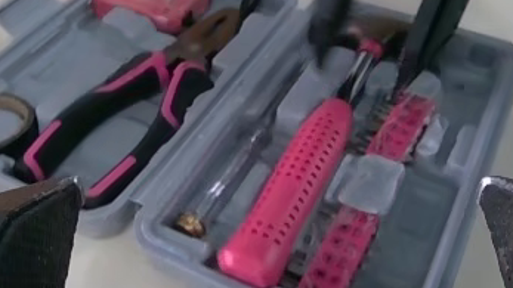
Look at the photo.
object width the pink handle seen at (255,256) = 2.2 cm
